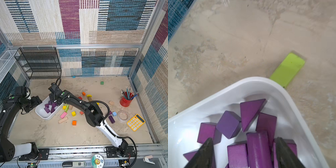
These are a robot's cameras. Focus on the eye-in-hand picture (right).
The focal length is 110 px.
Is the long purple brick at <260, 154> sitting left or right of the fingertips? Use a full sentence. With respect to the fingers, the long purple brick at <260, 154> is located on the right.
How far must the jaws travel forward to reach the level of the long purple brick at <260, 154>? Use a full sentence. To be level with the long purple brick at <260, 154>, the gripper must still advance 0.033 meters.
